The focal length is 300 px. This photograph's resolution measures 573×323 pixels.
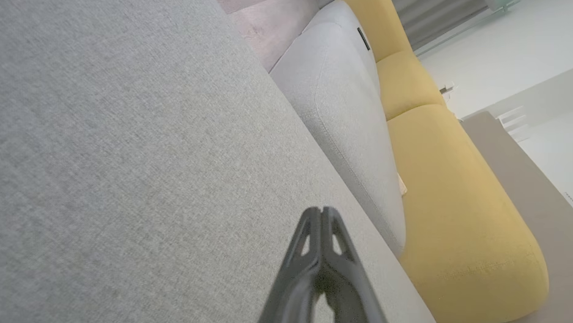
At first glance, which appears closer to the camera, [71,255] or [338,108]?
[71,255]

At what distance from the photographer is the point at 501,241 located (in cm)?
74.9

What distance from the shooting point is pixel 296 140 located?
0.37m

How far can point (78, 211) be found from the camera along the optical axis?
0.14 meters

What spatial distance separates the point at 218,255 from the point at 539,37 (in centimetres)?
282.5

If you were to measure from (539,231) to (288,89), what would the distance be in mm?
1045

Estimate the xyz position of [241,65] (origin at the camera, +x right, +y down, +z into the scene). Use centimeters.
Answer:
(-4.8, -10.4, 34.3)

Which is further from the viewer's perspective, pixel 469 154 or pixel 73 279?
pixel 469 154

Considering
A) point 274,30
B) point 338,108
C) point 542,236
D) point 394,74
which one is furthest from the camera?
point 394,74

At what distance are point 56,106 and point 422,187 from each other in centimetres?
113.3

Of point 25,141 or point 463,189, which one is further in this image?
point 463,189

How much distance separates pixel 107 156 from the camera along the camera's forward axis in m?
0.16

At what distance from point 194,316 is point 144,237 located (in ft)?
0.16

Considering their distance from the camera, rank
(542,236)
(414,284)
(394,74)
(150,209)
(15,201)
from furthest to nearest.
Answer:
1. (394,74)
2. (542,236)
3. (414,284)
4. (150,209)
5. (15,201)

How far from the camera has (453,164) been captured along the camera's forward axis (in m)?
1.09

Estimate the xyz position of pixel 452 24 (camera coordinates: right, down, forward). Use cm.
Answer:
(184.2, -152.0, 324.7)

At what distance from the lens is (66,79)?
0.538 ft

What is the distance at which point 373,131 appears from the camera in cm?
91.6

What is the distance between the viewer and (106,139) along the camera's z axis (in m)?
0.17

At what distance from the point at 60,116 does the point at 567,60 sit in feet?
7.93

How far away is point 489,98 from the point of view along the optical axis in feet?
5.98

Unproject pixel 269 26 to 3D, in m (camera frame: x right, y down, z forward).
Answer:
(-0.087, -0.717, 1.685)

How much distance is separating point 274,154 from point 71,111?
0.17 meters
